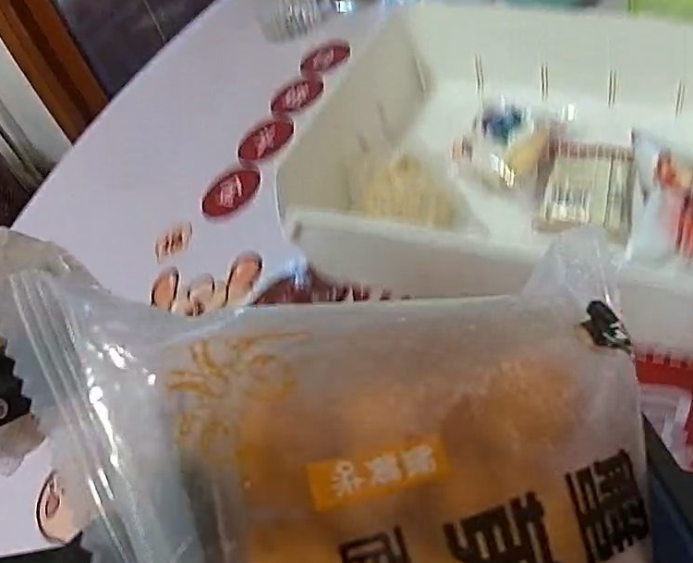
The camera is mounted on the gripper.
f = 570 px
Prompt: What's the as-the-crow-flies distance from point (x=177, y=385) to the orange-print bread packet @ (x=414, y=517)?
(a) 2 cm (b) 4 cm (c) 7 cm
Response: b

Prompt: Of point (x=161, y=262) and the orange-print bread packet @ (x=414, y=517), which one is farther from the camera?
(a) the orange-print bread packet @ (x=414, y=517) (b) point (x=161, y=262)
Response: b

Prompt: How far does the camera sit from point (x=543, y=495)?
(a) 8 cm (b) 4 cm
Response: a

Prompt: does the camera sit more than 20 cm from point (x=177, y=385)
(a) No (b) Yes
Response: a

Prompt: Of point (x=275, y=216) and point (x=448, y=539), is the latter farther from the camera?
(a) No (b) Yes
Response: a

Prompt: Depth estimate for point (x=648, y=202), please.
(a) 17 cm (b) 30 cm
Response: b

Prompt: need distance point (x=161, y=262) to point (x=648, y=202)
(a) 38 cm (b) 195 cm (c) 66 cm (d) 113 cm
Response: a

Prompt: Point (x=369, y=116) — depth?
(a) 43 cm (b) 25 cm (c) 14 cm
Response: a

